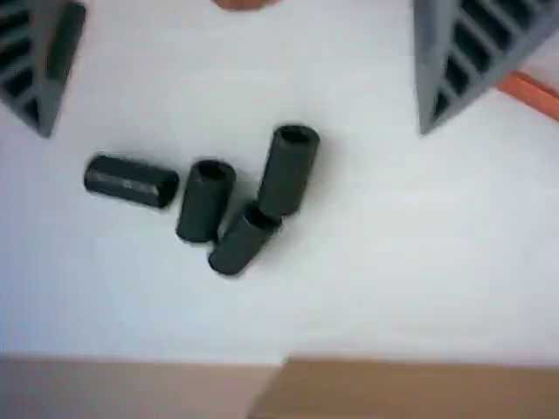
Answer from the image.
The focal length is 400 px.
Does the gap between the lens and the spot at pixel (x=192, y=293) exceed 170 mm?
(a) No
(b) Yes
-> b
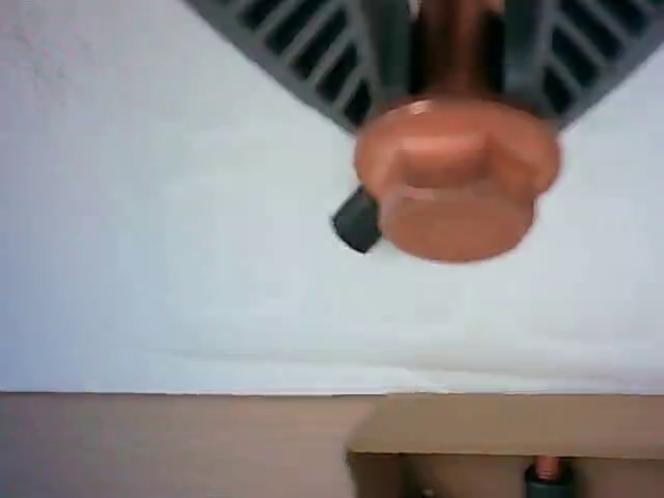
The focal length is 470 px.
Does the gap between the lens and the spot at pixel (x=231, y=439) exceed 510 mm?
(a) No
(b) Yes
-> a
